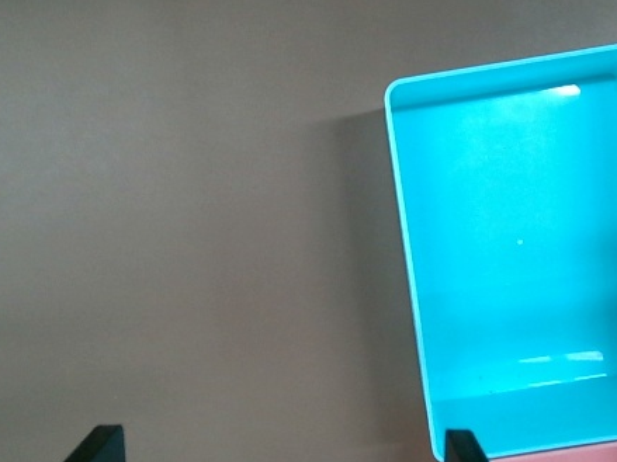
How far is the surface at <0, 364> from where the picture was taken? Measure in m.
0.57 m

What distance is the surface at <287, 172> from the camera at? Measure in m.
0.53 m

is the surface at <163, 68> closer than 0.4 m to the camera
no

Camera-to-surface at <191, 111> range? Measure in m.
0.53 m

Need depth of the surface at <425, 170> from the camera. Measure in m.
0.53 m

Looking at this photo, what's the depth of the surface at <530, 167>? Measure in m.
0.53 m

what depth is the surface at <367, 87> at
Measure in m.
0.52 m

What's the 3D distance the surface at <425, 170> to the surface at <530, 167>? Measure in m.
0.10 m

